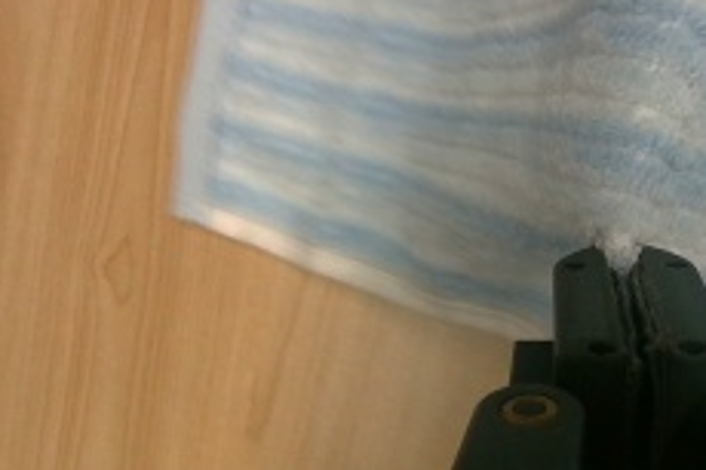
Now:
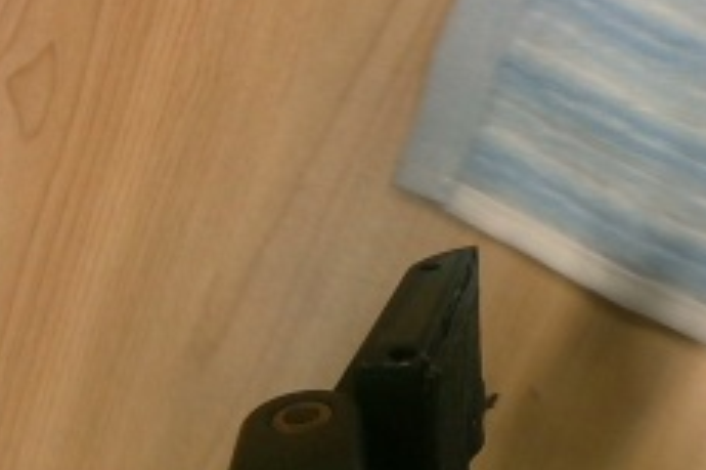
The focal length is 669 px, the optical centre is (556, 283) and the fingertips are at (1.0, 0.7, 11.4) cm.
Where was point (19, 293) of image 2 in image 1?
[132, 409]
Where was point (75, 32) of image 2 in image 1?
[140, 225]
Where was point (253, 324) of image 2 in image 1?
[286, 408]
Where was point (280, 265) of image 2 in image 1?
[297, 364]
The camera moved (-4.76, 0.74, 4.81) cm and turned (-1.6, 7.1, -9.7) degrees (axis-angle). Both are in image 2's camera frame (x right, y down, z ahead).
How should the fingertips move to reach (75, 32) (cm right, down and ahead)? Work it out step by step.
Match in image 1: (140, 225)
Lens distortion: small
Corrected for the turn = (140, 225) rotated by (1.6, -7.1, 9.7) degrees = (32, 117)
Disparity in y = 117 - 32 = 85 px
Pixels from centre = 117 - 283 = -166 px
Depth = (focal length * move down - pixels from centre * move ahead) / disparity = (669 * 0.74 - (-166) * 4.81) / 85 = (495.06 - (-798.46)) / 85 = 1293.52 / 85 = 15.2 cm
Right of the camera: about -11.1 cm
Down from the camera: about -5.8 cm
From the fingertips = (right, down, depth) - fingertips = (-11.1, -5.8, 15.2) - (1.0, 0.7, 11.4) = (-12.1, -6.5, 3.8) cm
Between the fingers? no
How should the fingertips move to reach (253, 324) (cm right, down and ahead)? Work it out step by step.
Match in image 1: (286, 408)
Lens distortion: small
Corrected for the turn = (286, 408) rotated by (1.6, -7.1, 9.7) degrees = (169, 339)
Disparity in x = 169 - 253 = -84 px
Pixels from centre = 169 - 556 = -387 px
Depth = (focal length * move right - pixels from centre * move ahead) / disparity = (669 * (-4.76) - (-387) * 4.81) / (-84) = (-3184.44 - (-1861.47)) / (-84) = -1322.97 / (-84) = 15.7 cm
Right of the camera = (x - centre x) * depth / focal length = (253 - 556) * 15.7 / 669 = -7.1 cm
Down from the camera = (y - centre y) * depth / focal length = (324 - 283) * 15.7 / 669 = 1.0 cm
From the fingertips = (right, down, depth) - fingertips = (-7.1, 1.0, 15.7) - (1.0, 0.7, 11.4) = (-8.1, 0.3, 4.3) cm
Between the fingers? no
